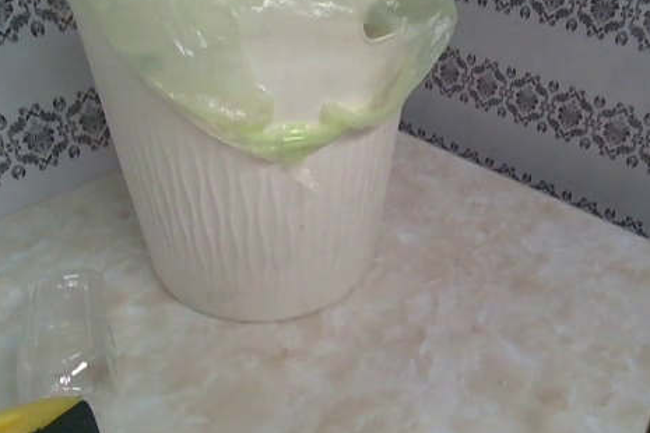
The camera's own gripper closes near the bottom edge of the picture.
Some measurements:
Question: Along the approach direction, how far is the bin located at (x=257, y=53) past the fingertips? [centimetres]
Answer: 24.7cm.

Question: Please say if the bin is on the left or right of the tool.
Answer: Left.

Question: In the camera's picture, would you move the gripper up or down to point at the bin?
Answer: Up.

